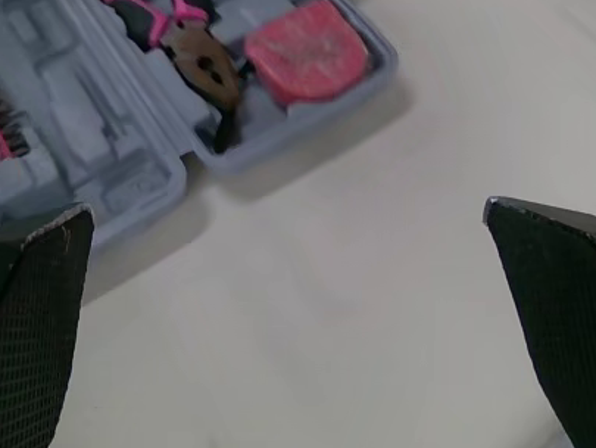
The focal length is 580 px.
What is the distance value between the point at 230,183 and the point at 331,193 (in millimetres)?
51

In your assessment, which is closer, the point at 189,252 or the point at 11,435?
the point at 11,435

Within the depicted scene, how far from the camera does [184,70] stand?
0.29m

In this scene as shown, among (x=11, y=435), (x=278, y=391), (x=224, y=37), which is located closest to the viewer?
(x=11, y=435)

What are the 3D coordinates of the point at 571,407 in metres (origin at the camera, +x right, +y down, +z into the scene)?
(0.037, 0.025, 0.084)

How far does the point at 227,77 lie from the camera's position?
293 millimetres

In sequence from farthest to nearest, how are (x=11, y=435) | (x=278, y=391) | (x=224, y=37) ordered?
(x=224, y=37) → (x=278, y=391) → (x=11, y=435)

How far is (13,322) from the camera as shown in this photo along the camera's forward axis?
0.214ft

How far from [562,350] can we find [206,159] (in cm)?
21.1

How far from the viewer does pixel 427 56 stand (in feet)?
1.07

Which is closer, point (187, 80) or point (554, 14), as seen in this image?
point (187, 80)

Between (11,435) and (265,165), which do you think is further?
(265,165)

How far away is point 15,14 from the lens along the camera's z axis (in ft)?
1.01

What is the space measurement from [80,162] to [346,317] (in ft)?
0.48

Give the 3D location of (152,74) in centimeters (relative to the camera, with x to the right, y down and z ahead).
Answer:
(-7.7, -7.9, 29.2)

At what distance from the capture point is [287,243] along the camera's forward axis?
27.8 cm

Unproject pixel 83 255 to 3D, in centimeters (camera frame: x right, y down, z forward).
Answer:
(-3.6, 0.5, 9.5)

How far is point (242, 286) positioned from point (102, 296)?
0.213 ft

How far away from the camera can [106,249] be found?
0.26 meters

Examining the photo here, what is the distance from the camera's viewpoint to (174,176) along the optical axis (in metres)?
0.27

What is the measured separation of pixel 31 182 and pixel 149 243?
6.3cm

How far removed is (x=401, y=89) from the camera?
315 millimetres

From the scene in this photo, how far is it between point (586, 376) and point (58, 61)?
29.5 centimetres
